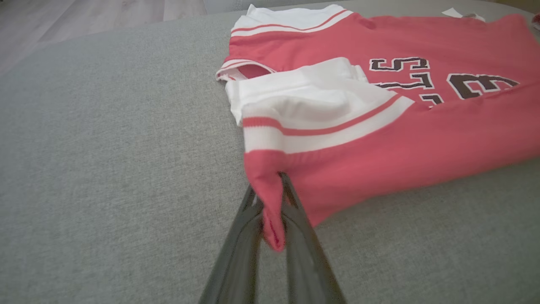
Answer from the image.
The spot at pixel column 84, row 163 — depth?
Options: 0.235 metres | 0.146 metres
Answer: 0.146 metres
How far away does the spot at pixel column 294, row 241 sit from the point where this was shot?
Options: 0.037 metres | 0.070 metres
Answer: 0.070 metres
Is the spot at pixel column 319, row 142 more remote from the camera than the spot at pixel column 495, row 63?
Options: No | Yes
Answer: No
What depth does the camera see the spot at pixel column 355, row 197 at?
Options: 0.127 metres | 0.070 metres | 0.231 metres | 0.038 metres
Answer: 0.127 metres
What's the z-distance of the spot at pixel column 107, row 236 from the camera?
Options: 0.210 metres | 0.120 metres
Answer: 0.120 metres
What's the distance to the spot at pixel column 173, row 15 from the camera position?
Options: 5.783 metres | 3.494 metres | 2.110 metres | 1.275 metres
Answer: 1.275 metres
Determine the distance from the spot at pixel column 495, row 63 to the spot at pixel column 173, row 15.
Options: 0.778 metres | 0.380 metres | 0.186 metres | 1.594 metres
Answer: 1.594 metres
